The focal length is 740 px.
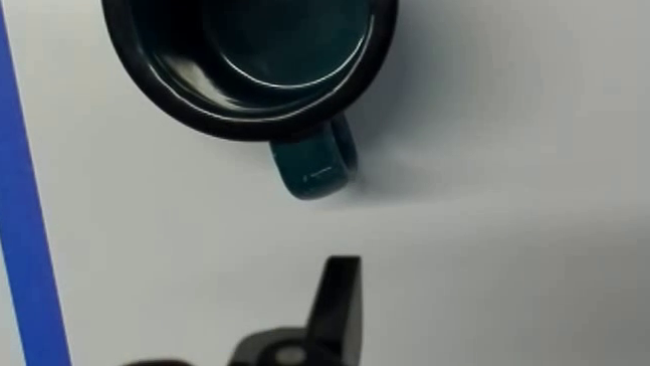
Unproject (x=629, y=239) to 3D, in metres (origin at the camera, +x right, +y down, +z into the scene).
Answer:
(0.153, 0.028, 0.355)

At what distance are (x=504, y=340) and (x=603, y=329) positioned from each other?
0.051m

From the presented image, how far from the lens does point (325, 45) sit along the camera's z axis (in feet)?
1.119

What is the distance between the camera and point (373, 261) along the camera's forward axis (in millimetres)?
372

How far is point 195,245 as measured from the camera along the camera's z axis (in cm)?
38.1

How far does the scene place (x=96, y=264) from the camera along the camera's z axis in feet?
1.277

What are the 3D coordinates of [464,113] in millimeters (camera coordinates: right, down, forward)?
(68, -34, 351)

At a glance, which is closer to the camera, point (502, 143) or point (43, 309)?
point (502, 143)

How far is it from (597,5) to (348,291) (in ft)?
0.827

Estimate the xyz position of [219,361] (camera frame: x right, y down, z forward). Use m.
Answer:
(-0.054, 0.094, 0.394)

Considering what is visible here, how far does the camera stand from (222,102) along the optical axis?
28.7cm

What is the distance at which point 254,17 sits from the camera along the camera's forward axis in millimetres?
343

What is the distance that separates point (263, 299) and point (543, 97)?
0.173 metres

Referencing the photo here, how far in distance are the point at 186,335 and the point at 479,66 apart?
0.665 feet

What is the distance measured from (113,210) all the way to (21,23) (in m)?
0.096

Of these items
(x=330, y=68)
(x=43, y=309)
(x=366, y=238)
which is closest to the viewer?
(x=330, y=68)

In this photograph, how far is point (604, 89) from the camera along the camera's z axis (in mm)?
341

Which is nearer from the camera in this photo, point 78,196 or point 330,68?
point 330,68

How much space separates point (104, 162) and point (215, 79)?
0.093 meters

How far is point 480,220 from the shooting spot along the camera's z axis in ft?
1.186

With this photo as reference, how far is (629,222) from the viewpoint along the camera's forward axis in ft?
1.157

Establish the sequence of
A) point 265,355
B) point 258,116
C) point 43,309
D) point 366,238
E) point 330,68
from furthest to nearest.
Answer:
1. point 43,309
2. point 366,238
3. point 330,68
4. point 258,116
5. point 265,355

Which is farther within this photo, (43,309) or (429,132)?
(43,309)
